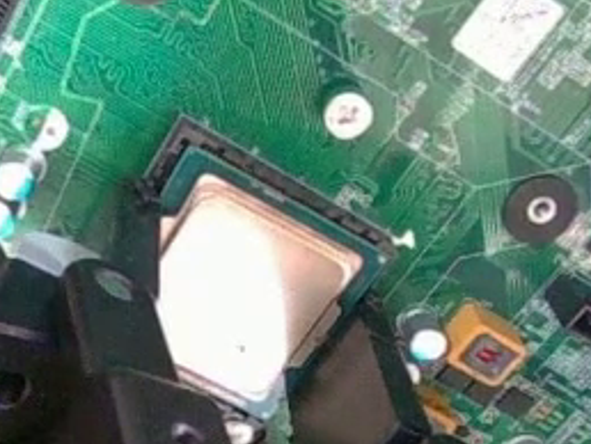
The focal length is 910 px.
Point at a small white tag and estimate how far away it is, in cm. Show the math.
Location: (516, 19)
Edges: (478, 4), (538, 47)
Apparent span = sqrt((538 - 478)^2 + (47 - 4)^2) = 74 px
Physical span: about 1.1 cm
Distance from the camera = focal length * physical span / apparent span = 910 * 1.1 / 74 = 13.5 cm
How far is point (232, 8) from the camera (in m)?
0.135
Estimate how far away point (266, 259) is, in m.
0.149
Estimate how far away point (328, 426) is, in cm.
14.4
